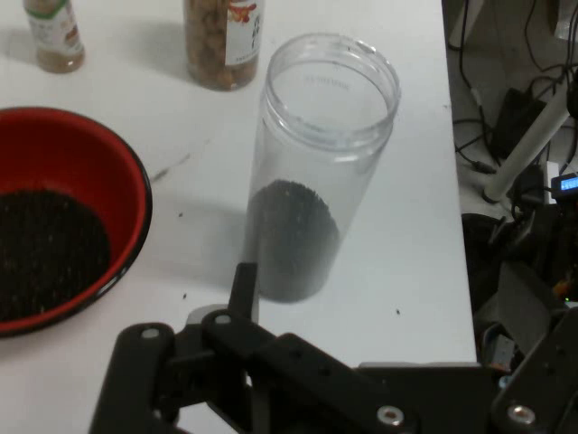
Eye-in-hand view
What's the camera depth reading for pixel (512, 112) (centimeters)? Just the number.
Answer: 123.3
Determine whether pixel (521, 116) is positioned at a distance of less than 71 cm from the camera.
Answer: No.
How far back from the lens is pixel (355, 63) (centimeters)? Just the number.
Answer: 25.9
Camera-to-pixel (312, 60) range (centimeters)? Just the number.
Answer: 25.6
